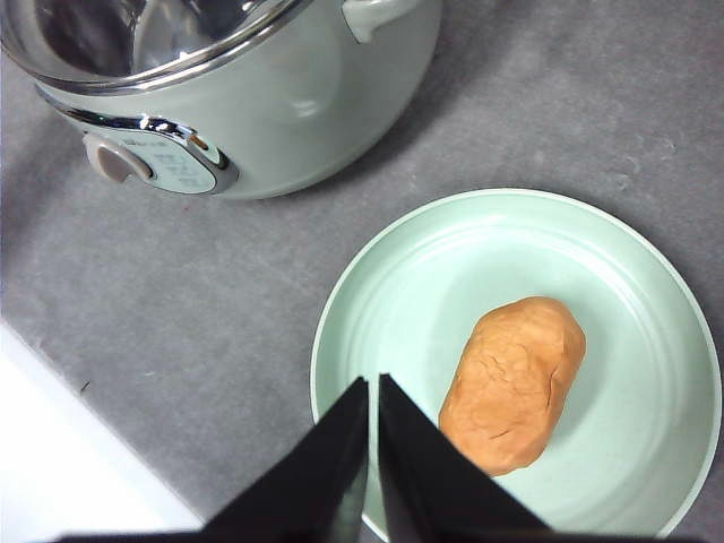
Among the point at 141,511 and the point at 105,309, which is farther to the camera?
the point at 105,309

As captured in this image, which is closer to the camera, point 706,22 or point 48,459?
point 706,22

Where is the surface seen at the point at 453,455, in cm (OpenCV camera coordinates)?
(1.4, 3.1, 8.7)

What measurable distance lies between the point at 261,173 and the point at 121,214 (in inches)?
6.41

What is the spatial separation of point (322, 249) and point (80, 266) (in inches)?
7.68

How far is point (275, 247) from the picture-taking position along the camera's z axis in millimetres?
349

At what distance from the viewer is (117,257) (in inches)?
15.08

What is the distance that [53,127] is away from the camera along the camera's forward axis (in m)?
0.444

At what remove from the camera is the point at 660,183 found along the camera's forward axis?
29.2cm

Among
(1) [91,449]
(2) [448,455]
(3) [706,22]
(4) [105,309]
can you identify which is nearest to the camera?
(2) [448,455]

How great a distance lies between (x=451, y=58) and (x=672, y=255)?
0.626 feet

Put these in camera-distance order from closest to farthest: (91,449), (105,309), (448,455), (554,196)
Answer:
(448,455)
(554,196)
(91,449)
(105,309)

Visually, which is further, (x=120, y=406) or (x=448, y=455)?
(x=120, y=406)

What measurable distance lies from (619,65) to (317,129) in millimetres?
195

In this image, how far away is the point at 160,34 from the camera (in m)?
0.379

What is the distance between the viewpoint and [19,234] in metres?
0.417

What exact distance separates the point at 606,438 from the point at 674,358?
0.052 metres

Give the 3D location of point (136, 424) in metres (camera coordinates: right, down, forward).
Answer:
(-0.154, 0.101, 0.337)

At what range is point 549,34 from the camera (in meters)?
0.340

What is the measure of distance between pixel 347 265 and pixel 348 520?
0.250 meters

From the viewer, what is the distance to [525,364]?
22.7 cm

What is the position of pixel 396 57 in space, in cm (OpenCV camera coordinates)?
(1.3, -11.5, 27.6)

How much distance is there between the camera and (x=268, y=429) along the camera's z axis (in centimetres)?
31.2
